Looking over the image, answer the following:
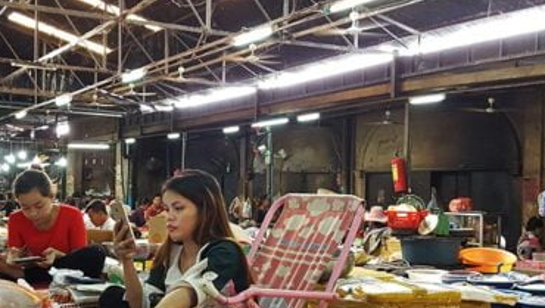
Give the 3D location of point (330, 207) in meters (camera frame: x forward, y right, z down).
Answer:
(3.94, 0.33, 0.31)

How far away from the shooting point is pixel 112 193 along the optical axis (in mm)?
23832

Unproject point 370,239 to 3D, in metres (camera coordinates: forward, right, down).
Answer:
(8.70, 1.24, 1.10)

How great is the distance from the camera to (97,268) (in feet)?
13.9

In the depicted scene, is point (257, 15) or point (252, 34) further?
point (257, 15)

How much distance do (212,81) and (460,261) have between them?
8077 mm

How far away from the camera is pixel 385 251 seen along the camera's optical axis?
28.8 ft

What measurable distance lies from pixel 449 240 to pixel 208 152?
1430cm

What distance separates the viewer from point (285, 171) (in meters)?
19.4

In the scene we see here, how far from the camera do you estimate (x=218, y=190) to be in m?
3.26

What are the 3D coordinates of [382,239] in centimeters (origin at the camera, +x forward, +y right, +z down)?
(878, 140, 110)

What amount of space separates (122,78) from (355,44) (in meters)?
4.65

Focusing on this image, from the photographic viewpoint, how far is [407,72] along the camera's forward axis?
13.2 metres

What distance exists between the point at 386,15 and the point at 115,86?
845 centimetres

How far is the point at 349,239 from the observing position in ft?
11.9

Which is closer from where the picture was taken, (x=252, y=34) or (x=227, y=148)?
(x=252, y=34)

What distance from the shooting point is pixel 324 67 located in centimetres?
1266

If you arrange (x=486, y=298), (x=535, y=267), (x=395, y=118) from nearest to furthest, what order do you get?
(x=486, y=298)
(x=535, y=267)
(x=395, y=118)

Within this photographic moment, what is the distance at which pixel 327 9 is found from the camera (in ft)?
27.7

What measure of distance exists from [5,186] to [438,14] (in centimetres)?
2150

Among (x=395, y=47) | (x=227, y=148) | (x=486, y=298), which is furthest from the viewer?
(x=227, y=148)

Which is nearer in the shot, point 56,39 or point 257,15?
point 257,15

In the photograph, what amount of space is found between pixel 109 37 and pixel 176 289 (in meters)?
14.8
